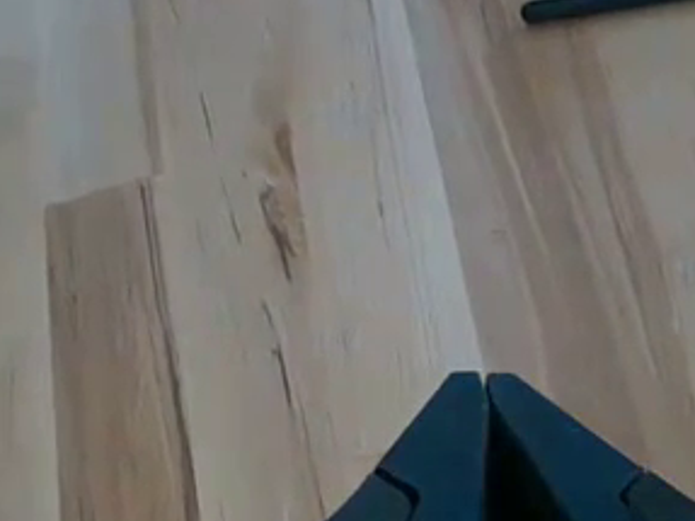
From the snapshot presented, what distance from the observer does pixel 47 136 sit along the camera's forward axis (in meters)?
0.274

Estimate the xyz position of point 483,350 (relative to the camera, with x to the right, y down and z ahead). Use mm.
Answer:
(37, 24, 210)

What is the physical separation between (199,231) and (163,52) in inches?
2.64

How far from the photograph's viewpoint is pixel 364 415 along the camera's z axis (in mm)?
215

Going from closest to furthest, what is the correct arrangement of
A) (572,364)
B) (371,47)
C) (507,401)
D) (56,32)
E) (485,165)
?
1. (507,401)
2. (572,364)
3. (485,165)
4. (371,47)
5. (56,32)

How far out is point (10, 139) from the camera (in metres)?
0.278

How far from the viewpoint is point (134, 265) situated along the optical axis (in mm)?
250

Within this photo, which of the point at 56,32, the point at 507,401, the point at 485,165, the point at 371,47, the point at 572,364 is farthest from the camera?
the point at 56,32

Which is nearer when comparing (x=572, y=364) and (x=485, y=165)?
(x=572, y=364)

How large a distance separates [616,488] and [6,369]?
22.5cm

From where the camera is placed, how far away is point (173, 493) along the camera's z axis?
0.739 ft

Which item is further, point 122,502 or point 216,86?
point 216,86

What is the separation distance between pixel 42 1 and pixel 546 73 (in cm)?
18.3

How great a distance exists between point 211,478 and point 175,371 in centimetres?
3.3

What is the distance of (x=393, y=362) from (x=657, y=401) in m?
0.070

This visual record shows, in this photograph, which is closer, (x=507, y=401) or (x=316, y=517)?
(x=507, y=401)

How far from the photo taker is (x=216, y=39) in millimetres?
265

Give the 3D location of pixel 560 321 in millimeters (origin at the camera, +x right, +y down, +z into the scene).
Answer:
(57, 16, 206)

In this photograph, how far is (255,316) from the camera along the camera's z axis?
23.3 cm

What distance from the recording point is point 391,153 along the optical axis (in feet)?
0.768

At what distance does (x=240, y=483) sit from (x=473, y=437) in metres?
0.151

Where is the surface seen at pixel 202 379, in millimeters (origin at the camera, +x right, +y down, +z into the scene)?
(-41, 34, 232)

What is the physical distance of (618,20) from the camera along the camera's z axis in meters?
0.225
